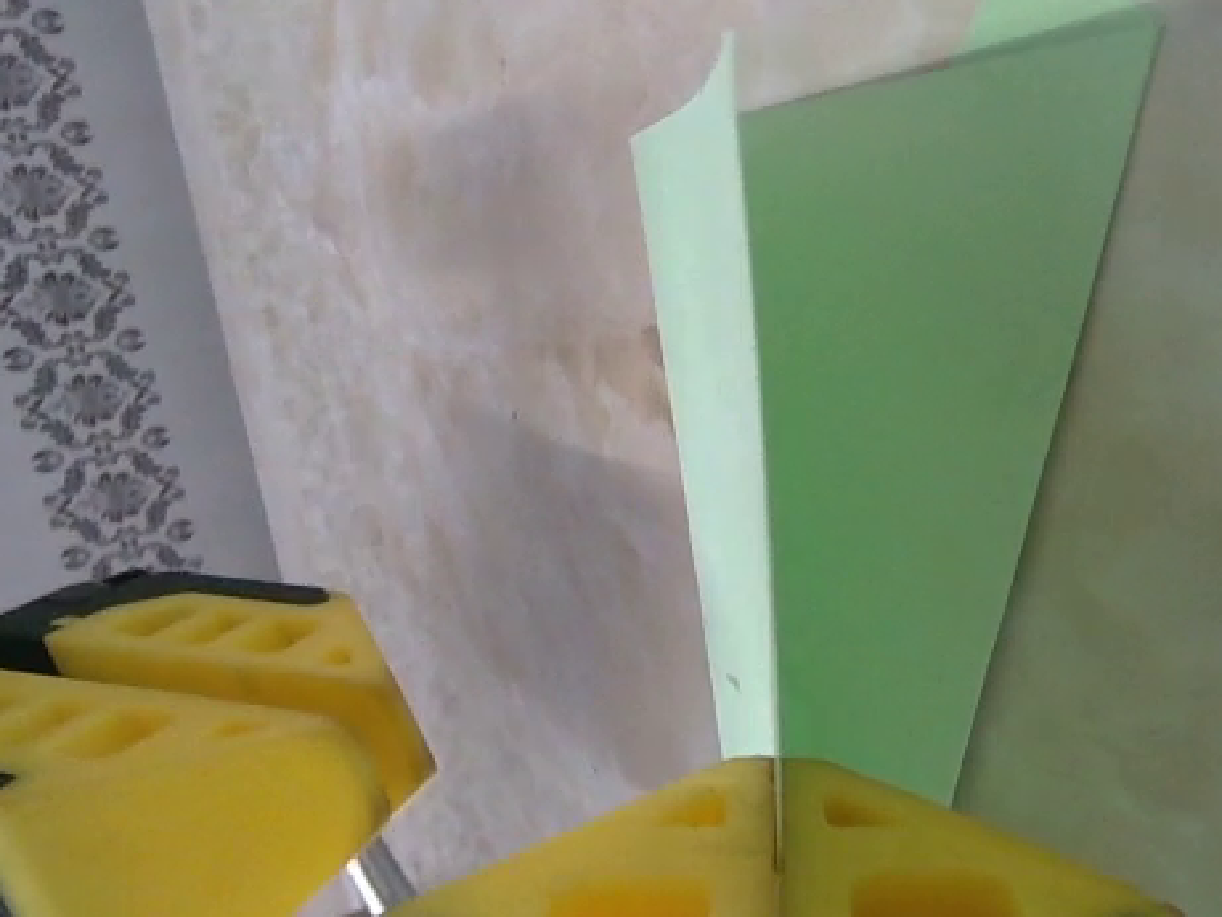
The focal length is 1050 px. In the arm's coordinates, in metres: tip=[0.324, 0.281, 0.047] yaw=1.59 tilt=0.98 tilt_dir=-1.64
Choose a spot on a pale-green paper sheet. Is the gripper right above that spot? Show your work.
Pale-green paper sheet: at (878, 250)
Spot straight below the gripper: (1045, 676)
Offset right in the picture ≈ -0.027 m
Offset up in the picture ≈ 0.043 m
Picture right, in the arm's axes = (cos(yaw), sin(yaw)) = (cos(1.59), sin(1.59)) = (-0.019, 1.000)
Picture up, in the arm's axes = (-sin(yaw), cos(yaw)) = (-1.000, -0.019)
Move = offset right × picture right + offset up × picture up = -0.027 × (-0.019, 1.000) + 0.043 × (-1.000, -0.019) = (-0.042, -0.028) m
Goal = tip + move = (0.324, 0.281) + (-0.042, -0.028) = (0.282, 0.253) m
Distance to move = √((-0.042)² + (-0.028)²) = 0.050 m
Lined up (within 0.02 m)? 0.050 ≥ 0.02, so no
